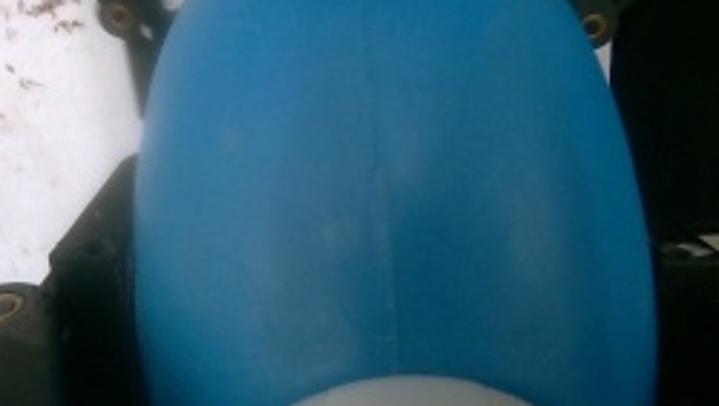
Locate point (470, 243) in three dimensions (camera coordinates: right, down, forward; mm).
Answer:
(12, 4, 68)

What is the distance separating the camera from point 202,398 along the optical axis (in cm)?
6.9

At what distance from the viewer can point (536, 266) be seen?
0.069 m

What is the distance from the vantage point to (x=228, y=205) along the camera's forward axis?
6.9 cm

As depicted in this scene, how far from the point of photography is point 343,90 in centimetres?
7.0

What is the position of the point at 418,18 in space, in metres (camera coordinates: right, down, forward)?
(0.007, -0.021, 0.072)

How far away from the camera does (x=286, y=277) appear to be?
6.7 cm

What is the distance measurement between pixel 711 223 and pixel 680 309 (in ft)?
1.325

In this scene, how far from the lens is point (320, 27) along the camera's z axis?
0.234ft

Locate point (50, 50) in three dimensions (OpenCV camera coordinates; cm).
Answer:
(-14.1, -7.0, 26.9)

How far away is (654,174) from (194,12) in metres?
0.402

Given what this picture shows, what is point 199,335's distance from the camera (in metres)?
0.068

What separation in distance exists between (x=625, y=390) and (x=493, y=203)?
1.01 inches

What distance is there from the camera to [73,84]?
0.906 ft

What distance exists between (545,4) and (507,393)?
46 mm

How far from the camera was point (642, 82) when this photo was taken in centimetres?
40.2

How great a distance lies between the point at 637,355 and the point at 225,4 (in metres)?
0.063
